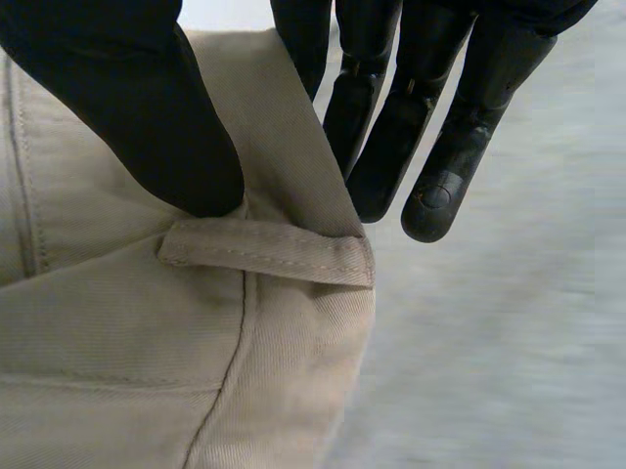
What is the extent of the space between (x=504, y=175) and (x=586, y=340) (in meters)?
0.226

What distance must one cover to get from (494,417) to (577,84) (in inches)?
17.97

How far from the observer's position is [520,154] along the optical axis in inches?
20.65

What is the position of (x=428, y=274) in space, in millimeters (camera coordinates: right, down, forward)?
(159, 57, 513)

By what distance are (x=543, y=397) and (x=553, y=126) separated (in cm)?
35.0

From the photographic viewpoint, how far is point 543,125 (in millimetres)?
528

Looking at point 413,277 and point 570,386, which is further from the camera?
point 413,277

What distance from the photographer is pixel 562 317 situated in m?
0.432

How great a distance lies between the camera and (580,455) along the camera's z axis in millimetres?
381

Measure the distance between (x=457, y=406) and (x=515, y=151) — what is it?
1.130ft

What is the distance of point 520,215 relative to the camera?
49.4 cm

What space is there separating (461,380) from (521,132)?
34.7 centimetres

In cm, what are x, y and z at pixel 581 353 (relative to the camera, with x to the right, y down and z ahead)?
(29.4, 13.2, 41.2)

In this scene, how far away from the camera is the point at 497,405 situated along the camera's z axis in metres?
0.425

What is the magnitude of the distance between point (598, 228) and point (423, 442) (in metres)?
0.325

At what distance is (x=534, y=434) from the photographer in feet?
1.317

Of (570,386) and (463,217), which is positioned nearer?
(570,386)

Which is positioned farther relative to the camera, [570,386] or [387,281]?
[387,281]

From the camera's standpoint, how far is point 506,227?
0.496m

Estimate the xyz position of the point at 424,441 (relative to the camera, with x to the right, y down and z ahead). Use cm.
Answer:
(13.2, 24.2, 44.0)

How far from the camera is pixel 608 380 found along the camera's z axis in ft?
1.293
